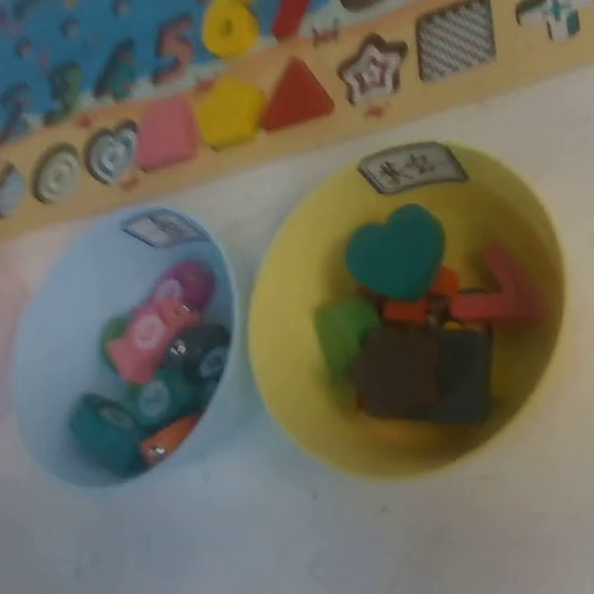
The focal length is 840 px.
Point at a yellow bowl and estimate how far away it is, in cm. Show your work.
Location: (491, 206)
Edges: (287, 430), (528, 189)
Size in pixels = sqrt((528 - 287)^2 + (430 - 189)^2) = 341 px
True size: about 12.5 cm
Distance from the camera = focal length * true size / size in pixels = 840 * 12.5 / 341 = 30.8 cm
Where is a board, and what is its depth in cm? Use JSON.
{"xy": [182, 56], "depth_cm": 47.1}
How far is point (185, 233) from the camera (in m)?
0.38
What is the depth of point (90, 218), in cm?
47.0
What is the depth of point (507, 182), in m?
0.31
